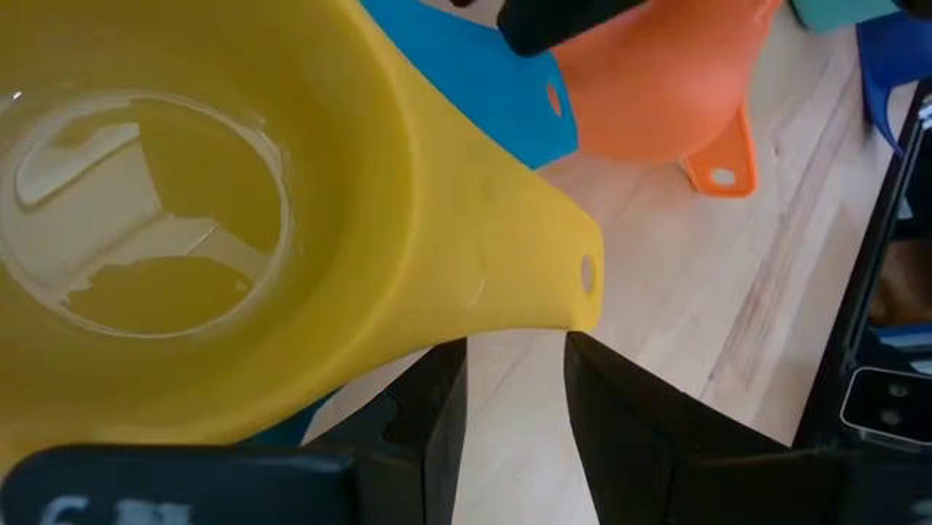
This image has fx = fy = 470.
**Is the handle at <723, 165> leftwards compared to the claw?**
No

**sideways + vertical offset from gripper axis to the yellow cup
I need it in centimetres. Just the number. Count right and up as positive.**
(-5.4, +2.8)

**How far does the arm still need to advance before the fingertips are even with the handle at <723, 165>? I need it in centimetres. Just the number.**
11.1

